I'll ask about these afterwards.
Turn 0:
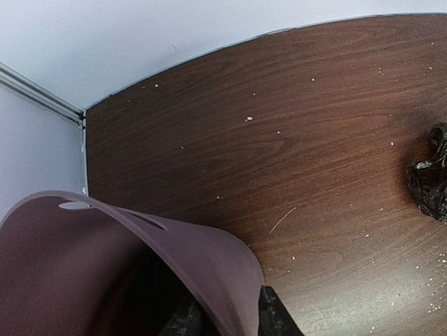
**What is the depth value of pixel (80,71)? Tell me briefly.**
15.3 inches from the camera.

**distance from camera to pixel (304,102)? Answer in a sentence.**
Its depth is about 14.9 inches.

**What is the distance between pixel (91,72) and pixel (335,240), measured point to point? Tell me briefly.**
roughly 21.9 inches

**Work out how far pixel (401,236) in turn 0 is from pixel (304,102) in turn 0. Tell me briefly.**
Best guess: 11.0 inches.

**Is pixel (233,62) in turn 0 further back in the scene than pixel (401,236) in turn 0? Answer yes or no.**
yes

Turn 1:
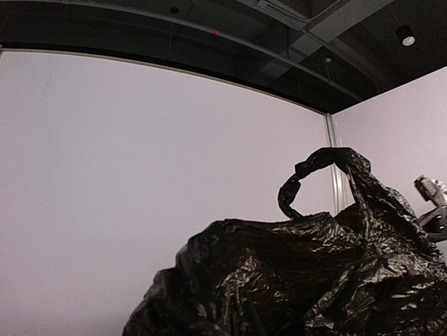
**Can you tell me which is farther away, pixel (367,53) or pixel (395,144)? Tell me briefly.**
Looks like pixel (367,53).

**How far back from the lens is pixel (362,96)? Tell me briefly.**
Roughly 132.7 inches.

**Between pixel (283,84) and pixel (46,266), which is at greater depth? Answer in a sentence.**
It's pixel (283,84).

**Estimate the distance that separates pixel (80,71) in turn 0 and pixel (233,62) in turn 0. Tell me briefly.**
Estimated: 12.6 inches.

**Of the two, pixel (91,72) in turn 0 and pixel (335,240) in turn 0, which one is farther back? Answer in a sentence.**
That would be pixel (91,72) in turn 0.

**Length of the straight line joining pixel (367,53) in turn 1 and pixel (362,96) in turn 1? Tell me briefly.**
Somewhere around 35.2 inches.

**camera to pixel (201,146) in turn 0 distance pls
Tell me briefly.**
Maybe 15.8 inches.

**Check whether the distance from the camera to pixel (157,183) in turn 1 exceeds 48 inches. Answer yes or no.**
no

